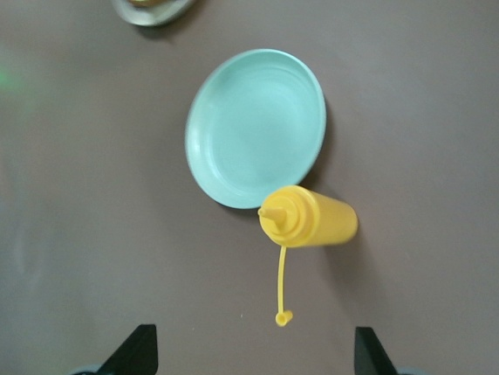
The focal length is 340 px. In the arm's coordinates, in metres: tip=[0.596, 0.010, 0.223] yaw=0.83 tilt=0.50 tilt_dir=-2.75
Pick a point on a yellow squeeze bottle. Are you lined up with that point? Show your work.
Yellow squeeze bottle: pixel (299, 218)
Where the gripper would land: (362, 282)
Gap right in the image ≈ -0.011 m
Gap up in the image ≈ 0.062 m
Image right, in the arm's axes = (cos(yaw), sin(yaw)) = (cos(0.83), sin(0.83)) = (0.675, 0.738)
Image up, in the arm's axes = (-sin(yaw), cos(yaw)) = (-0.738, 0.675)
Move = gap right × image right + gap up × image up = -0.011 × (0.675, 0.738) + 0.062 × (-0.738, 0.675) = (-0.053, 0.034) m
Target = tip + move = (0.596, 0.010) + (-0.053, 0.034) = (0.543, 0.044) m
Length of the move = √((-0.053)² + 0.034²) = 0.063 m
Lined up (within 0.02 m)? 0.063 ≥ 0.02, so no
